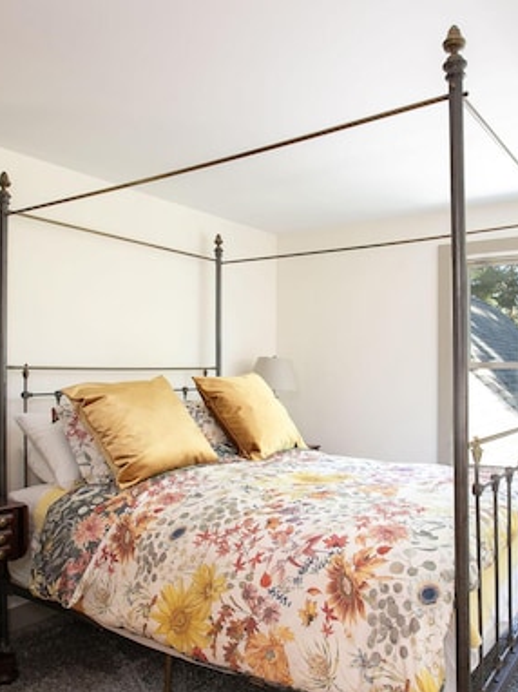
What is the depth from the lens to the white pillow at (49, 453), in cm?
261.1
